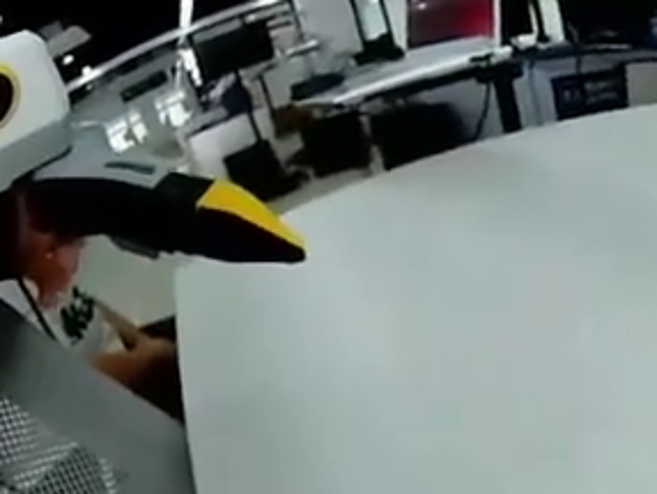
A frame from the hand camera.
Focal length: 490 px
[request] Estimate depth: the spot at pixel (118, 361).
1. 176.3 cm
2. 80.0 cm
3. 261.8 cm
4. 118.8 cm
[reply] 2.
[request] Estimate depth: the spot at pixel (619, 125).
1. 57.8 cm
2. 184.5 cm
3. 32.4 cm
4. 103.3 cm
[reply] 1.
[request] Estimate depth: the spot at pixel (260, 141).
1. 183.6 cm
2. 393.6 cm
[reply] 2.
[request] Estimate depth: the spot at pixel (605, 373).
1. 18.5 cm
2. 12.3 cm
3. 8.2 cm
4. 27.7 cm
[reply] 1.
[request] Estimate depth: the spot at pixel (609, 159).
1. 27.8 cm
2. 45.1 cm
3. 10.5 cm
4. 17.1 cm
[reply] 2.
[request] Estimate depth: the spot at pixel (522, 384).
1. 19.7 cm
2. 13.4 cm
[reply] 1.
